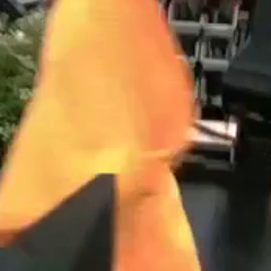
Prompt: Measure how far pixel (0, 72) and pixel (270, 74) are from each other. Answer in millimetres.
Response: Approximately 309 millimetres.

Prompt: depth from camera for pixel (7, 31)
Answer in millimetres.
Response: Approximately 491 millimetres.

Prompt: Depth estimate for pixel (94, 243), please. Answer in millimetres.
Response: Approximately 81 millimetres.

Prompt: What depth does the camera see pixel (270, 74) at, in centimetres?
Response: Approximately 58.9 centimetres.

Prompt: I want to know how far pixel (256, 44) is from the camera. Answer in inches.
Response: Approximately 23.7 inches.

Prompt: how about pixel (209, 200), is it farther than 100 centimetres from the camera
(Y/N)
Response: N.

